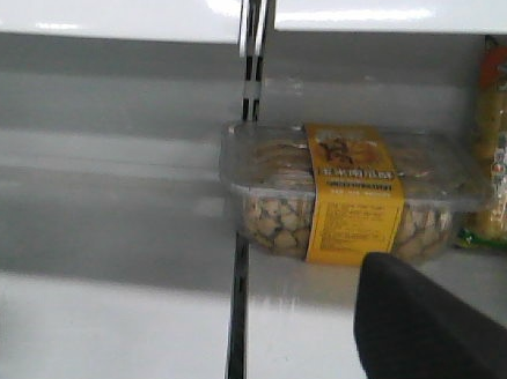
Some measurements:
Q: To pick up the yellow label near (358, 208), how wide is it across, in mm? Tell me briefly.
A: For the yellow label near (358, 208), the width is 73 mm.
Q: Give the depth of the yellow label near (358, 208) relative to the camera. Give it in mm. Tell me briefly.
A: The camera sees the yellow label near (358, 208) at a depth of 497 mm.
